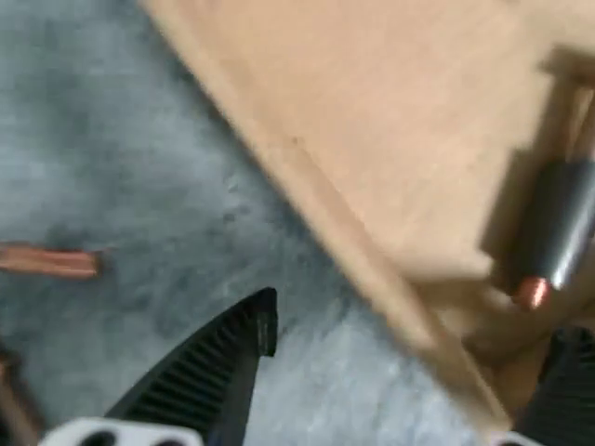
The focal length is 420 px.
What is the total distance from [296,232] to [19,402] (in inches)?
4.71

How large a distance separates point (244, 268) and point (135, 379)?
57mm

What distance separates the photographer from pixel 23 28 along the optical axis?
0.486 feet

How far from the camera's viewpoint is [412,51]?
13.7 cm

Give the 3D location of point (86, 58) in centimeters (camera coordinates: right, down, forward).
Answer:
(-7.7, -5.8, 14.6)

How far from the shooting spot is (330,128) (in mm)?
141

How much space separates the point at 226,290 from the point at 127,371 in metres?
0.047

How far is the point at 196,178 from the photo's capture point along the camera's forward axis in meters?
0.144

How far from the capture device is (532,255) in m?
0.129

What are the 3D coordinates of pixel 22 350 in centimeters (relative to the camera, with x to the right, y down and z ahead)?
(-10.5, 4.7, 15.4)

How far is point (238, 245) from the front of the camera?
0.144m

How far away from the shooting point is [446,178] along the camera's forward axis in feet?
0.454

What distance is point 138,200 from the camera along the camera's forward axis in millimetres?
146

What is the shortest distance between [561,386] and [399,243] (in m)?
0.064

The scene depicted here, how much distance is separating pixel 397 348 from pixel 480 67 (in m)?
0.096

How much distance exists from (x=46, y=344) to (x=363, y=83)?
0.146m

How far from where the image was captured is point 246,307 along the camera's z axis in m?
0.117

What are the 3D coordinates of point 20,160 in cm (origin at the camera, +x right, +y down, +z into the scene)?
(-10.2, -2.3, 15.0)
